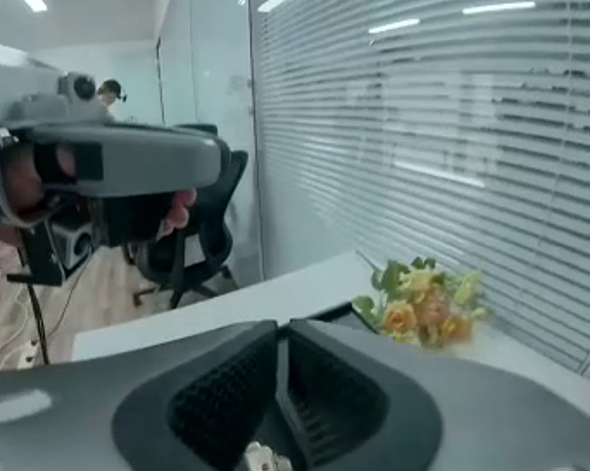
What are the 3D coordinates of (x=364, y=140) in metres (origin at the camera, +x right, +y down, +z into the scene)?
(0.162, -0.213, 0.559)

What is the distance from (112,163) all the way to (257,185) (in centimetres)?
99.2

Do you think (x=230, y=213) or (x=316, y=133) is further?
(x=230, y=213)

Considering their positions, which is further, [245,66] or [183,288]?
[183,288]

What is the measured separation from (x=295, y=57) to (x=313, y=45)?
0.09 meters

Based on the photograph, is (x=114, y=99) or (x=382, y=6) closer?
(x=382, y=6)

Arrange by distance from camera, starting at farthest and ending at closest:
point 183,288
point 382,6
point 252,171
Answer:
point 183,288 > point 252,171 > point 382,6

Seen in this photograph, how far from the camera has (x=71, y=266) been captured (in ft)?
0.46

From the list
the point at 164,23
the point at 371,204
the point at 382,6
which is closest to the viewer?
the point at 382,6

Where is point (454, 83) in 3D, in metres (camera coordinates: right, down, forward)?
(0.271, -0.241, 0.351)

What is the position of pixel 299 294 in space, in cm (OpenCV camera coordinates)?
(0.8, 10.9, 48.8)

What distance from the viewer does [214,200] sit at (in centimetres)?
110.9

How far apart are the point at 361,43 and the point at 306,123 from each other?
287 millimetres

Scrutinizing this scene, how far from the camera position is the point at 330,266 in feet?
1.85

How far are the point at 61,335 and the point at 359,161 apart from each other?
1.82 metres

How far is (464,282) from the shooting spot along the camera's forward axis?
1.162 ft

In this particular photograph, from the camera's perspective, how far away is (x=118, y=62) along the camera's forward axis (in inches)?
125.92

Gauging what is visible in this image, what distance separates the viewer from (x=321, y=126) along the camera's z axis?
0.66 m

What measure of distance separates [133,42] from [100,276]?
3987 mm

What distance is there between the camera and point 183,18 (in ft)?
5.09

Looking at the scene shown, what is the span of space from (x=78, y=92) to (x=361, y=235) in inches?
24.51

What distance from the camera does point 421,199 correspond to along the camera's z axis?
485 millimetres

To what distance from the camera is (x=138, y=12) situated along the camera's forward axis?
2927 millimetres
